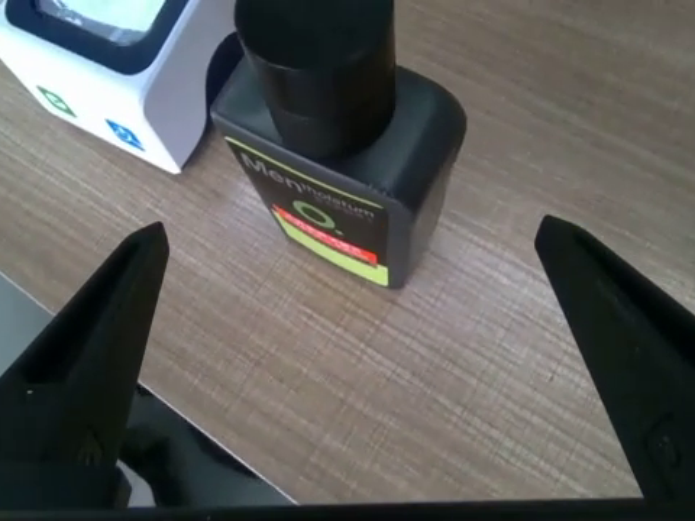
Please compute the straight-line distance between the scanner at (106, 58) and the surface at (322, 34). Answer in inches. 5.3 in.
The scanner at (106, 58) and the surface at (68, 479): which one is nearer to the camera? The surface at (68, 479).
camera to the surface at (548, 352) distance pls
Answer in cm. 18.7 cm.
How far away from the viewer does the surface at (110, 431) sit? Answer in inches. 3.3 in.
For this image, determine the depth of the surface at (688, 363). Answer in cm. 8.1 cm.
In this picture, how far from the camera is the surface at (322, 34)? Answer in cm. 8.6 cm.
